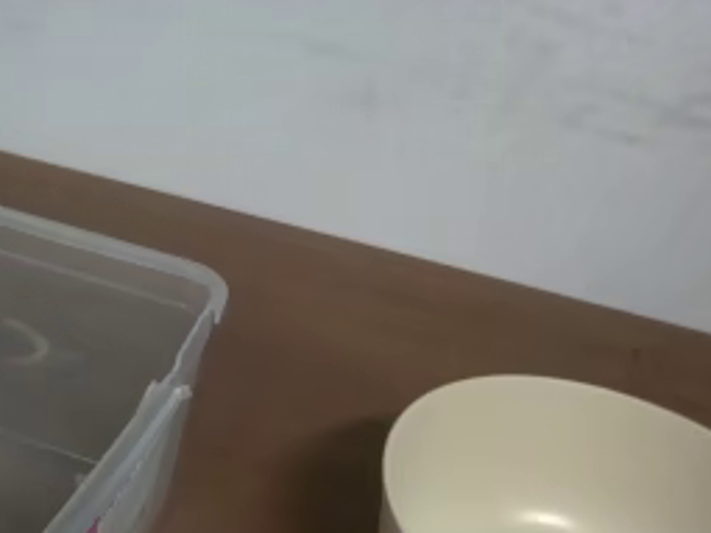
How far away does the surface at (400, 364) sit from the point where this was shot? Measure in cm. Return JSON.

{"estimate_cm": 50.4}

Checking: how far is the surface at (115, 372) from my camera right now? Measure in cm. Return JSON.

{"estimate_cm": 34.1}

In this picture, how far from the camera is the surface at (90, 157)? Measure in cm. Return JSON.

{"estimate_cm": 64.2}

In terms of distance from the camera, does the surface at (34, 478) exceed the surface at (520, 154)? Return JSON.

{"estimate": false}

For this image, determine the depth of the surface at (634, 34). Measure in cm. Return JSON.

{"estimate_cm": 56.2}

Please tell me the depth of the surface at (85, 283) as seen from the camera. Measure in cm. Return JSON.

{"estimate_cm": 32.7}

